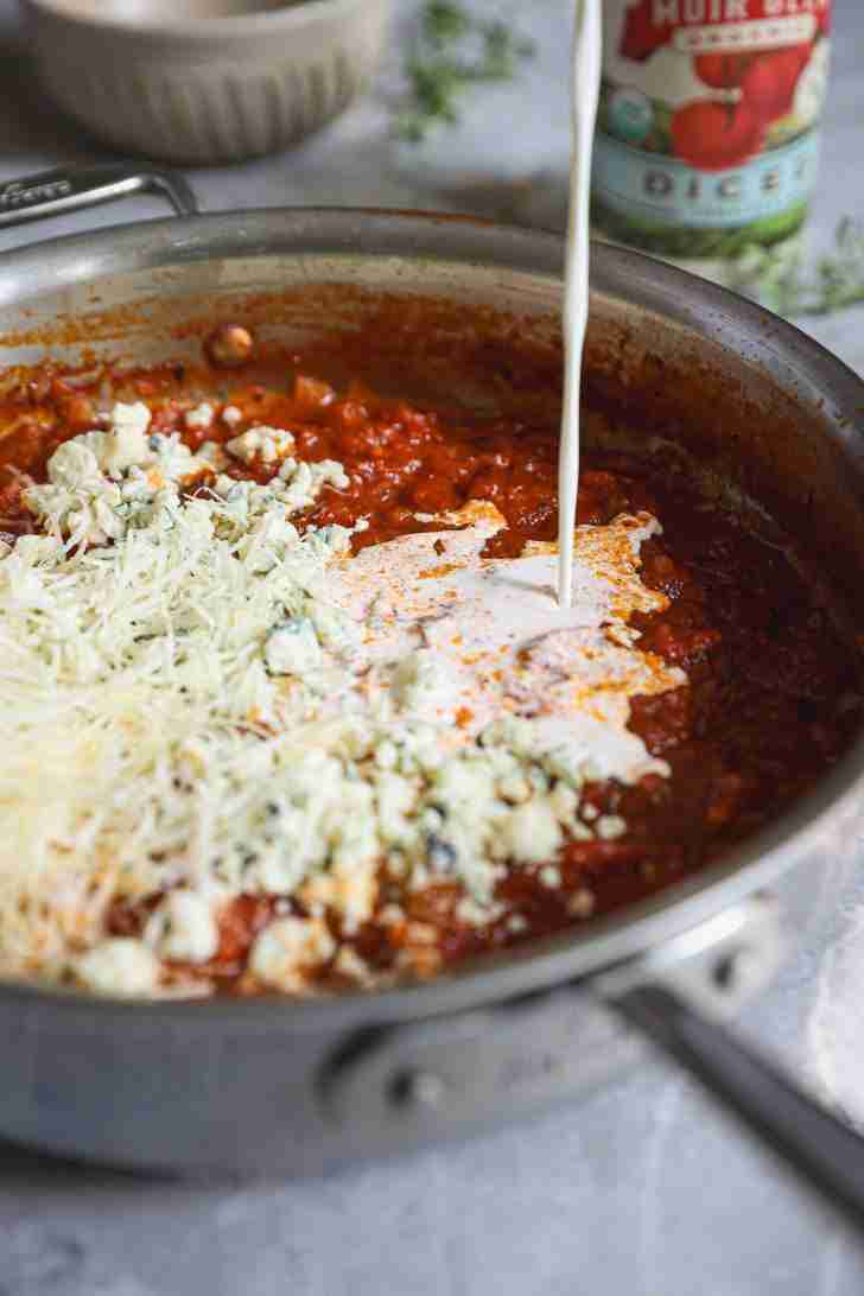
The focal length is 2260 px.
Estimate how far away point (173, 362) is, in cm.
73.7
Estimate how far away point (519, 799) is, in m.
0.586
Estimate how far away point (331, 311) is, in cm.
72.8
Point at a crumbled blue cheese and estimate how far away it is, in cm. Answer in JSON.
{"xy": [291, 952], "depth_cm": 55.4}
